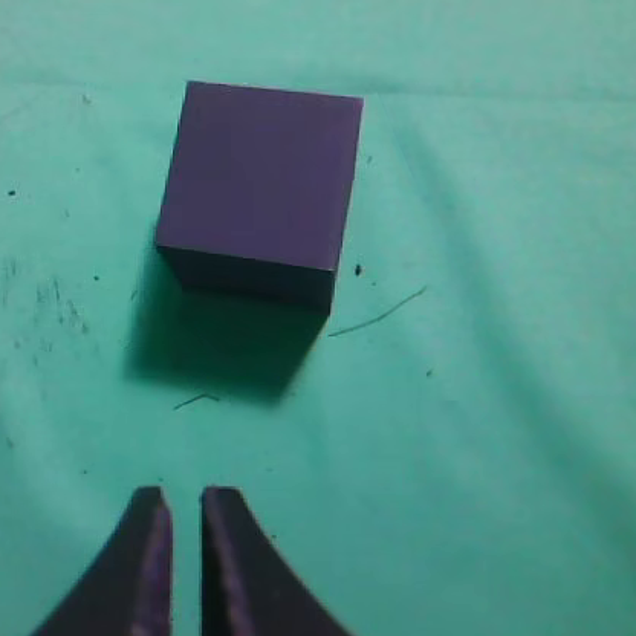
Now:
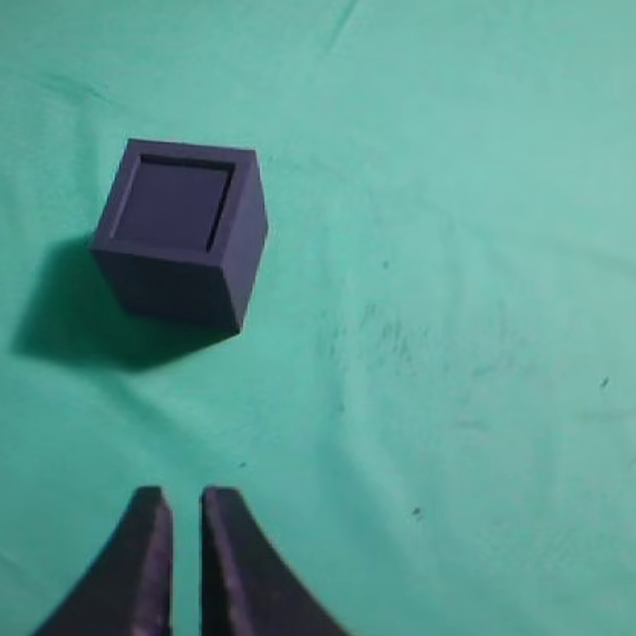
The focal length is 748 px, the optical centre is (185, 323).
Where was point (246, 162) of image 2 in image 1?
out of view
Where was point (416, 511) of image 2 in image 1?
hidden
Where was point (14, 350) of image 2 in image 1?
out of view
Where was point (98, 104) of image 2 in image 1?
out of view
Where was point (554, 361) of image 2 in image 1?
hidden
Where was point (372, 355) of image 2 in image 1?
[31, 342]
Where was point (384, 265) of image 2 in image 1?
[12, 193]
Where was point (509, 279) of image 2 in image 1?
hidden
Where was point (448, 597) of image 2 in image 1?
out of view
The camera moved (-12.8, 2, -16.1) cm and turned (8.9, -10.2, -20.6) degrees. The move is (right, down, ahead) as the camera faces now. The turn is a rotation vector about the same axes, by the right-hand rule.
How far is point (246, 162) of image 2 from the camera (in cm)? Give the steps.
Same point in image 1: out of view, so can't triangulate
Depth ≈ 43.3 cm
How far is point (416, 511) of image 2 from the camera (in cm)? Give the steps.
Same point in image 1: hidden, so can't triangulate
Depth ≈ 40.8 cm
